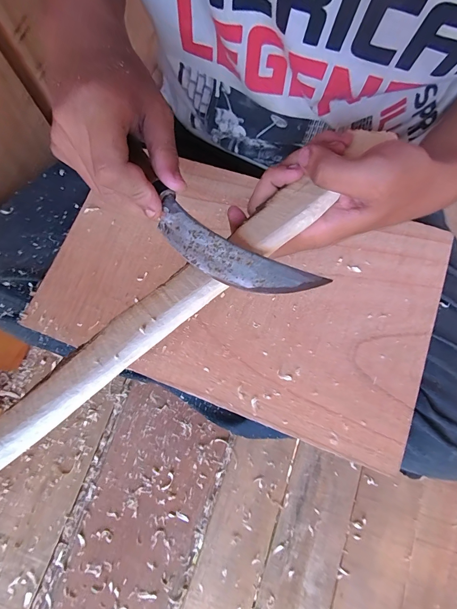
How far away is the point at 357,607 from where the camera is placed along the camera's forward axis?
0.420m

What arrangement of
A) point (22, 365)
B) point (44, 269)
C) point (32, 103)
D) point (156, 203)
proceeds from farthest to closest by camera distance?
1. point (22, 365)
2. point (32, 103)
3. point (44, 269)
4. point (156, 203)

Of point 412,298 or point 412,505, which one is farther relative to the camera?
point 412,505

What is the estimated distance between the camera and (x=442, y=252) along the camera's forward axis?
28.0 centimetres

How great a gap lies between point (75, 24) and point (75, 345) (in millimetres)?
228

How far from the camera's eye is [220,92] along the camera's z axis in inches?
12.34

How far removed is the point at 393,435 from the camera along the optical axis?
0.811 feet

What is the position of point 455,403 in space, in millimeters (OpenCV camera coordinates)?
(180, 78, 263)

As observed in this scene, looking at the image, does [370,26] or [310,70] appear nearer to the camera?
[370,26]

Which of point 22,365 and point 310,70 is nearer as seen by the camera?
point 310,70

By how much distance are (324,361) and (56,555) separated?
1.477 feet

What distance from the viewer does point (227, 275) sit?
18.9 centimetres

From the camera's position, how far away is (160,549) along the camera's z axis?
0.436 meters

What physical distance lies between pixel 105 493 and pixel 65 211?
37.5 cm

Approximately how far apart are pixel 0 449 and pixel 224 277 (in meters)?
0.149

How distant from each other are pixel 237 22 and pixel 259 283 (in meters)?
0.202

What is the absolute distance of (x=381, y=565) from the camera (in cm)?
43.3

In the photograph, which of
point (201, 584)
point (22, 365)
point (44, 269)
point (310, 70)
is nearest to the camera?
point (310, 70)

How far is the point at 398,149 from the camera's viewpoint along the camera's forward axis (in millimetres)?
191

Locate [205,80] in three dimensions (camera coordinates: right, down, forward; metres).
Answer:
(-0.021, -0.209, 0.310)

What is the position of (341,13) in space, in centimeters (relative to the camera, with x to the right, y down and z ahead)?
(7.2, -18.6, 21.4)

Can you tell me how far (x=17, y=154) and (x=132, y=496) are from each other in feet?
1.500

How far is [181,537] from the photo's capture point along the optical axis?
439 mm
